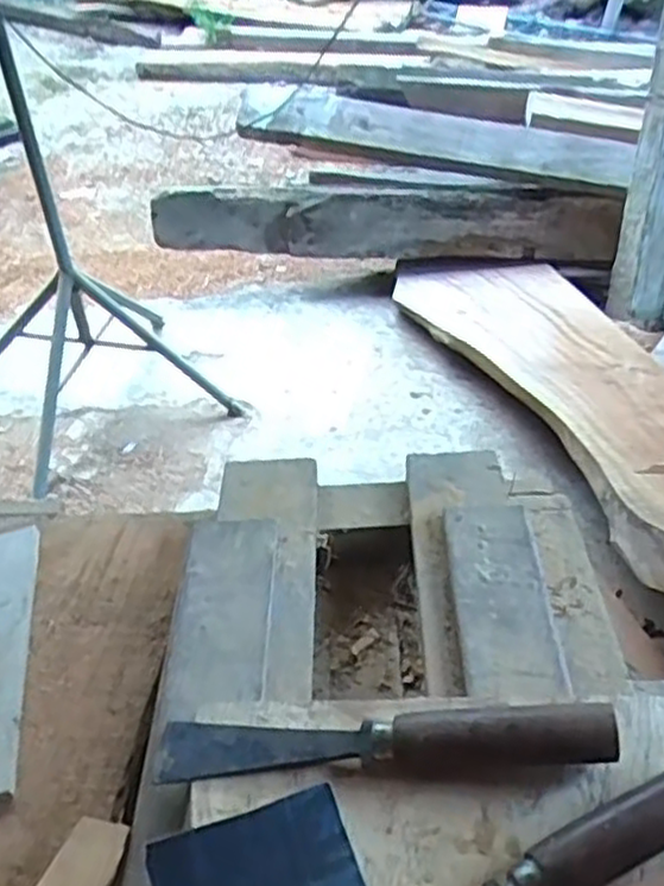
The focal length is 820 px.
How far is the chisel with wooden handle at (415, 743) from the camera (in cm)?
46.2
